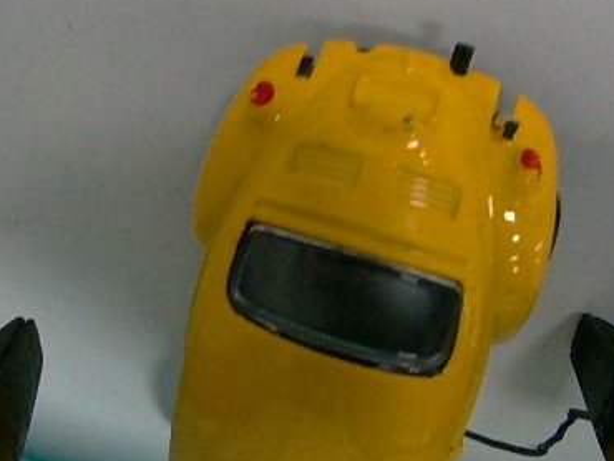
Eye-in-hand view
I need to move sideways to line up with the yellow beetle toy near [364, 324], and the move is 0.5 cm to the right.
